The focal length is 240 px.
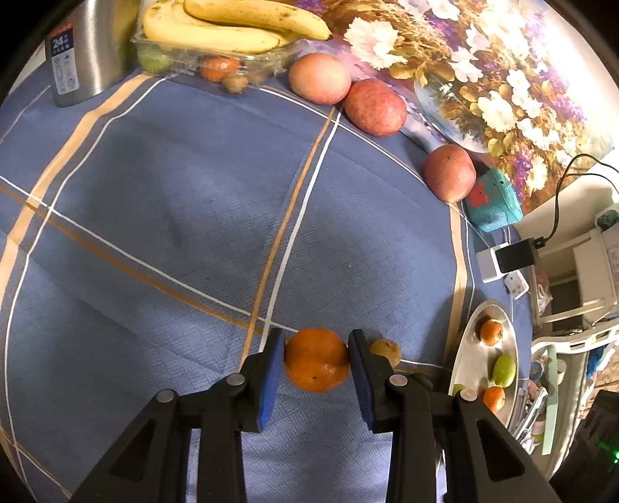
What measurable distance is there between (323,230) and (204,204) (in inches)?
3.70

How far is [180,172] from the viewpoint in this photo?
148 mm

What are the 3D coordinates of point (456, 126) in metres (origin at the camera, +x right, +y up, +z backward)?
(0.216, 0.220, -0.260)

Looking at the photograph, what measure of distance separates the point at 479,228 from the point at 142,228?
0.450m

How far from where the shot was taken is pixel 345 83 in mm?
204

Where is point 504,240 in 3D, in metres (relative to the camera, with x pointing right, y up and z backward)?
(0.417, 0.070, -0.393)

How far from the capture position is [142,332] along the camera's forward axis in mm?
115

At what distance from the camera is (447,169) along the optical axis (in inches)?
9.50

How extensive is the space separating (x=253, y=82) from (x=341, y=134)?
0.117 meters

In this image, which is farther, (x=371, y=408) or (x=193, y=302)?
(x=193, y=302)

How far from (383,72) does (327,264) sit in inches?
10.88

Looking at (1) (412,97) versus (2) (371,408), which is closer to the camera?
(2) (371,408)

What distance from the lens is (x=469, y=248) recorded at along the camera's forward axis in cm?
29.1

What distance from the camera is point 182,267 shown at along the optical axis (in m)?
0.136

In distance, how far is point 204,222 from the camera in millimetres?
149

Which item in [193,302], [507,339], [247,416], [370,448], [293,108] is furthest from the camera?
[507,339]

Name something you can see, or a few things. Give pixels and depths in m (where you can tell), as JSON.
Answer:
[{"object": "orange", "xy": [317, 358], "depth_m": 0.108}, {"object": "steel flask", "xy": [83, 50]}]

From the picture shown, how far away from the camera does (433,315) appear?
219mm
